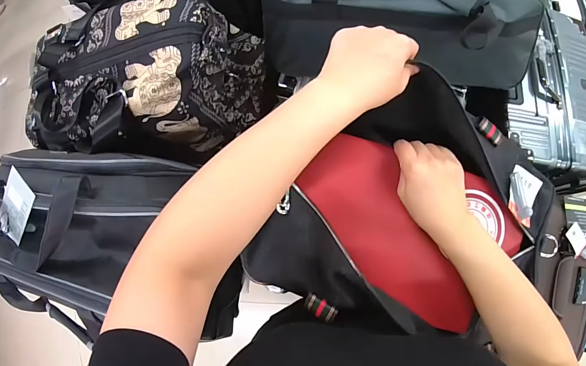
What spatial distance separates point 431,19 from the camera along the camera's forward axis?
17.97 inches

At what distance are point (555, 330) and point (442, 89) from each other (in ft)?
0.905

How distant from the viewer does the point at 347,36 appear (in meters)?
0.312

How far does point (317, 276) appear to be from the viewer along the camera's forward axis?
0.379 metres

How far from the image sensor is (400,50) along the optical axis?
0.298 metres

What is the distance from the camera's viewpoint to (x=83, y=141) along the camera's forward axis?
1.643 ft

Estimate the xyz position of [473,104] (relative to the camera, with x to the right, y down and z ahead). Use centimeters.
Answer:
(37.1, -18.2, 66.7)

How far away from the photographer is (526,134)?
1.985 ft

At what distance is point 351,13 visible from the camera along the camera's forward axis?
47.9cm

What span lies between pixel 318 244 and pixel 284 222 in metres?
0.047

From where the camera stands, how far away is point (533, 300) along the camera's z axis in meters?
0.268

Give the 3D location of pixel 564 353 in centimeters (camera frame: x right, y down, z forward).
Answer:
(25.7, 15.2, 23.1)

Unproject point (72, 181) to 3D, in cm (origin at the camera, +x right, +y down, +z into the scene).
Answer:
(-26.3, -1.5, 36.3)

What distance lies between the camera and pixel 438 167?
34.1 cm
